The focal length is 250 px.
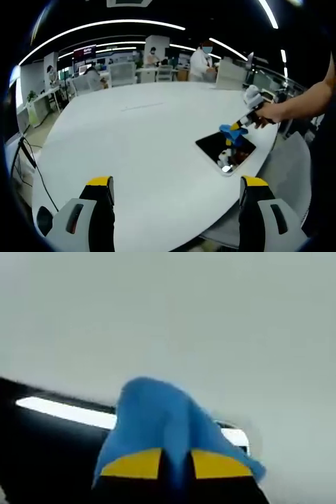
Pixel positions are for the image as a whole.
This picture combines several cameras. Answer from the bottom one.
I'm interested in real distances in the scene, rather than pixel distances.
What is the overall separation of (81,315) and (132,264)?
0.230 ft

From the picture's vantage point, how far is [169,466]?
0.107m

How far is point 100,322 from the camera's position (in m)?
0.199

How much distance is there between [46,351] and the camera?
0.201 metres

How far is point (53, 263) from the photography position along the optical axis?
10.15 inches

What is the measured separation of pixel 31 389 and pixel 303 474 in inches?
8.04

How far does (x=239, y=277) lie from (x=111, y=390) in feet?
0.440

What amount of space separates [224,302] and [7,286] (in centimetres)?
27.8

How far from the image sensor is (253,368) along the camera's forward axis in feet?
0.509

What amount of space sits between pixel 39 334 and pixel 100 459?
0.474ft

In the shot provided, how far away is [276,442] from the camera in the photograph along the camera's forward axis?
135 millimetres

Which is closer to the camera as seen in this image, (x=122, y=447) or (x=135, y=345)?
(x=122, y=447)

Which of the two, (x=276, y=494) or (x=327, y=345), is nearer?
(x=276, y=494)

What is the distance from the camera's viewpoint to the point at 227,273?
19.0cm

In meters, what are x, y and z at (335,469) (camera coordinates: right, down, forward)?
(0.099, 0.059, 0.118)

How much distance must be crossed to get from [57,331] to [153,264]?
4.28 inches

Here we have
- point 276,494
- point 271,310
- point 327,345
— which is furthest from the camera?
point 271,310

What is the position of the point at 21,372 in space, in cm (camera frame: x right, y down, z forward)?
(-13.2, -0.1, 19.9)

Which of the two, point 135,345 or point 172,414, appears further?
point 135,345

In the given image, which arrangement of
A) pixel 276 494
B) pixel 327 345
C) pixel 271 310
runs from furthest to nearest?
pixel 271 310, pixel 327 345, pixel 276 494

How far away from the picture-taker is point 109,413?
16.1 centimetres

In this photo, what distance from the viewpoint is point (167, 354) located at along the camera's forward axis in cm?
17.3

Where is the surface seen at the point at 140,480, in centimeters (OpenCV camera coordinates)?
(-1.0, 3.9, 8.7)
